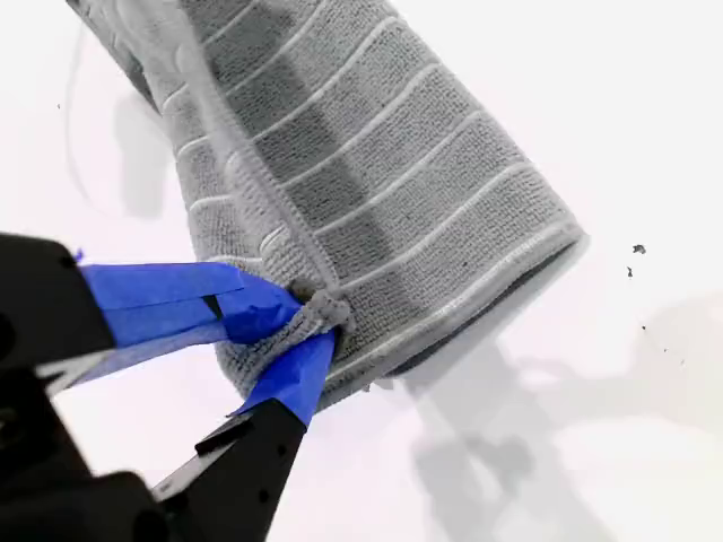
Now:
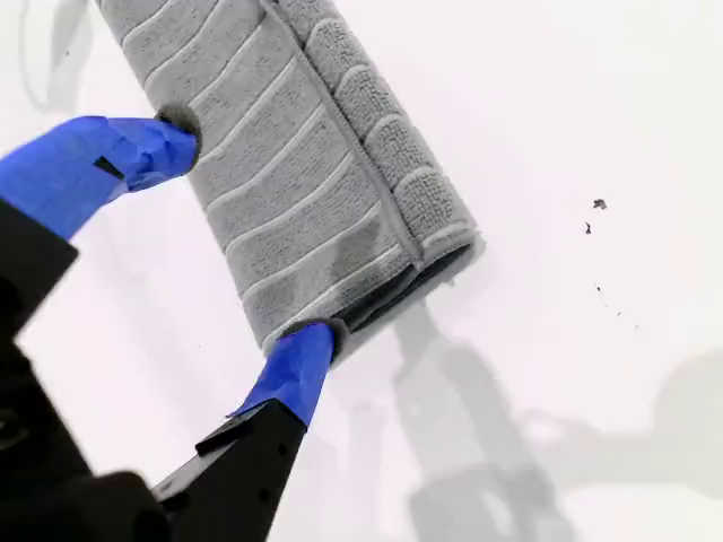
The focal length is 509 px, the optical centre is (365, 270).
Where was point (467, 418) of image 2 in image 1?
[509, 449]
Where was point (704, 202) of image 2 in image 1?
out of view
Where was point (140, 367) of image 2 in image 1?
[173, 416]
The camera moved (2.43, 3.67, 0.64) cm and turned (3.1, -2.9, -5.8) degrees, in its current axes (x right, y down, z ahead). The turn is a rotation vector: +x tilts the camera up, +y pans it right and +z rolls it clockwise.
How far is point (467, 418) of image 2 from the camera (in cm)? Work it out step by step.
Same point in image 1: (509, 449)
Lens distortion: small
Corrected for the turn = (509, 449) rotated by (-3.1, 2.9, 5.8) degrees = (520, 499)
Disparity in y = 499 − 418 = 81 px
Pixels from centre = 499 − 270 = 229 px
Depth = (focal length × move down − pixels from centre × move ahead) / disparity = (509 × 3.67 − 229 × 0.64) / 81 = (1868.03 − 146.56) / 81 = 1721.47 / 81 = 21.3 cm
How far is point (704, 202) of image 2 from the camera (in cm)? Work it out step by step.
Same point in image 1: out of view, so can't triangulate
Estimated depth ≈ 16.5 cm
